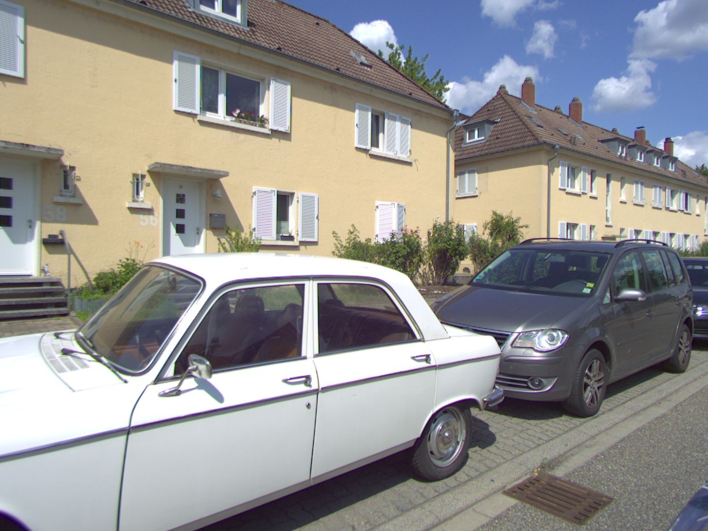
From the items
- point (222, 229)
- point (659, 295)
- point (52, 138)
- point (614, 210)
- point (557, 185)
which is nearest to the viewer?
point (659, 295)

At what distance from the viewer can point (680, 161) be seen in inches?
1520

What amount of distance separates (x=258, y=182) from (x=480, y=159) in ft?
52.9

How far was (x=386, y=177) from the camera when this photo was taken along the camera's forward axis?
15238 millimetres

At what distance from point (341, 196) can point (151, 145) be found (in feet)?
18.4

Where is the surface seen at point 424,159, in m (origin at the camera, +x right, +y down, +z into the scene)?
(2.45, -3.59, 16.40)

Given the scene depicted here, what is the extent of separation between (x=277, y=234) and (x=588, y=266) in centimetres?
786

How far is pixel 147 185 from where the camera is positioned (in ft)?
33.9

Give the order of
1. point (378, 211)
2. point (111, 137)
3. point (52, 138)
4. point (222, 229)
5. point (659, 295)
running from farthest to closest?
point (378, 211) → point (222, 229) → point (111, 137) → point (52, 138) → point (659, 295)

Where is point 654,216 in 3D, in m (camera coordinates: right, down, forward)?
(18.80, -3.00, 29.74)

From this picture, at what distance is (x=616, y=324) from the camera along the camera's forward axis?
459cm

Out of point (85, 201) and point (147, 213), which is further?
point (147, 213)

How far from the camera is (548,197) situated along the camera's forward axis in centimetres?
2244

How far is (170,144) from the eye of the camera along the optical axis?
10.6 metres

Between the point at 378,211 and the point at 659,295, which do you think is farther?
the point at 378,211

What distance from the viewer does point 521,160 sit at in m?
23.1

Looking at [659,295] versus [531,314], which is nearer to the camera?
[531,314]

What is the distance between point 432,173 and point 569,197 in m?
10.6

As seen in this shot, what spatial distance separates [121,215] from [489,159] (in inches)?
766

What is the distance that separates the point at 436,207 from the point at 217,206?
8.45 metres

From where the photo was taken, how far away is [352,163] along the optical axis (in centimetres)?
1426

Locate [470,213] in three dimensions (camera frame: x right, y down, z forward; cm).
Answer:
(635, -274, 2562)

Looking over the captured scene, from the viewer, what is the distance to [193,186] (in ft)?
36.9
